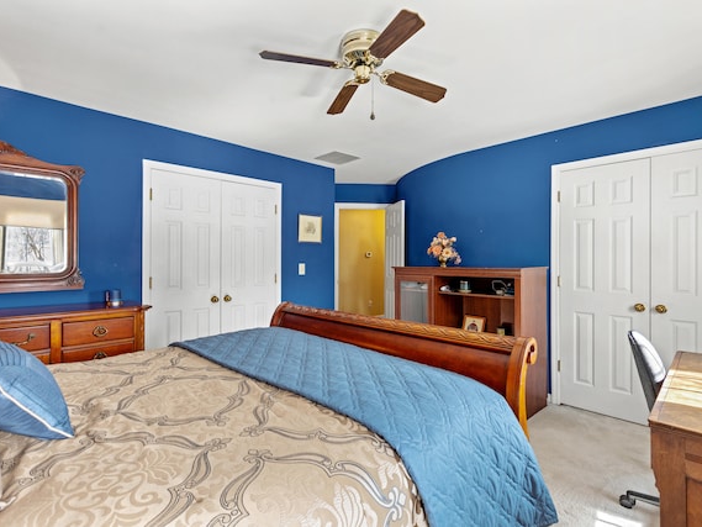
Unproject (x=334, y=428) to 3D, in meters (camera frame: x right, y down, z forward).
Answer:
(-0.05, 0.48, 1.10)

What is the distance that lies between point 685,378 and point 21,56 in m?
3.74

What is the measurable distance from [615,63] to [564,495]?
97.4 inches

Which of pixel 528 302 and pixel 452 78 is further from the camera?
pixel 528 302

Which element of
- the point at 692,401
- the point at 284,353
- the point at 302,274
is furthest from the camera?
the point at 302,274

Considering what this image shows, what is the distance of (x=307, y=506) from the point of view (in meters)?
0.81

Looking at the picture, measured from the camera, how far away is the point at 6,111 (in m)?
2.57

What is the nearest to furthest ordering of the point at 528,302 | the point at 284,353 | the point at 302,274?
the point at 284,353, the point at 528,302, the point at 302,274

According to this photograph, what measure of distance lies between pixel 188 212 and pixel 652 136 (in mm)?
3882

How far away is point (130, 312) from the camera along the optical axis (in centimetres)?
265

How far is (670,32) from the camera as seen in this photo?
1.97 m

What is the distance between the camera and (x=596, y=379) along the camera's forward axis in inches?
126

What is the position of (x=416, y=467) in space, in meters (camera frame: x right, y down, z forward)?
(0.18, 0.55, 1.02)

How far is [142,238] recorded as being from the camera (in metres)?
3.19

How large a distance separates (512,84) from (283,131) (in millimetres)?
1907

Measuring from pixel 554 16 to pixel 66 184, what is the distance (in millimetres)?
3305

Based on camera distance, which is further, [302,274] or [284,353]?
[302,274]

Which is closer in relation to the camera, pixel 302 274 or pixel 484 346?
pixel 484 346

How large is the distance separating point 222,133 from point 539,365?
11.5 feet

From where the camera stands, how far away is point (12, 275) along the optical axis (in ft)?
8.41

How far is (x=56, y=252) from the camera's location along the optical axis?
2.75 m

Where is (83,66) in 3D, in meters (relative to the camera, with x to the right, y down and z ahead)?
(-1.63, -1.20, 2.28)

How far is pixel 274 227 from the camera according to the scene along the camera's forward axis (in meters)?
4.10
